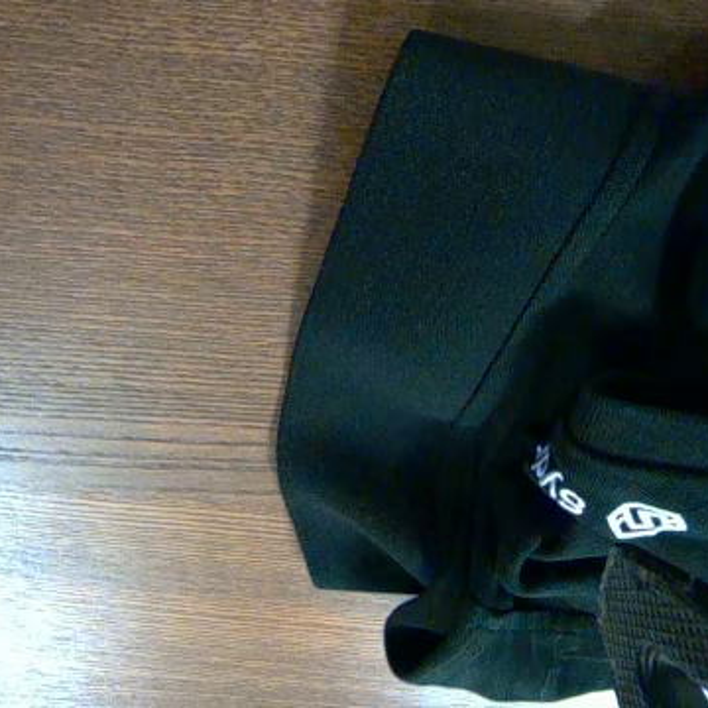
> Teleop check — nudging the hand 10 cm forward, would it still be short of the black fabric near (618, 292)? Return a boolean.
false
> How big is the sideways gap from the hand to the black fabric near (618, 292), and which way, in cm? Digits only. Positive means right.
+8.5
